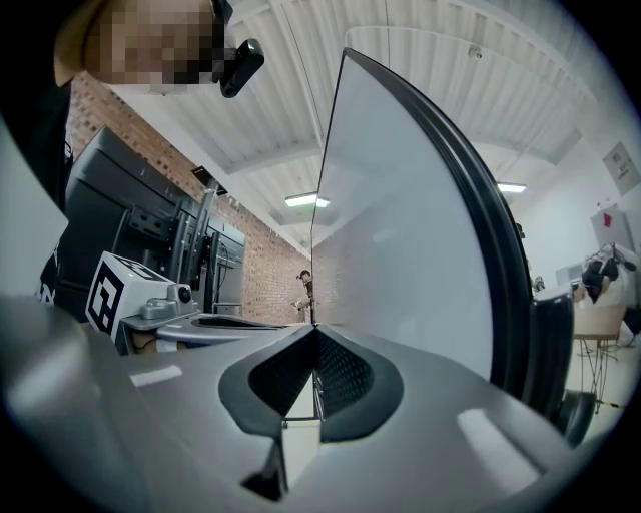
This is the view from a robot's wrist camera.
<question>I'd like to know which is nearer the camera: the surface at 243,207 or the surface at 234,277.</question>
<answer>surface at 234,277</answer>
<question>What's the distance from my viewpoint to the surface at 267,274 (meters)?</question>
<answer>2.35</answer>
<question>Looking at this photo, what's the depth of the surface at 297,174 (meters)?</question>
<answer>1.95</answer>
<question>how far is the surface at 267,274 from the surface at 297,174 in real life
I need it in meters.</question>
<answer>1.58</answer>
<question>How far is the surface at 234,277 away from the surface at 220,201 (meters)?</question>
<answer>1.07</answer>
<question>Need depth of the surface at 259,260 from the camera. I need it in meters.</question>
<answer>2.17</answer>
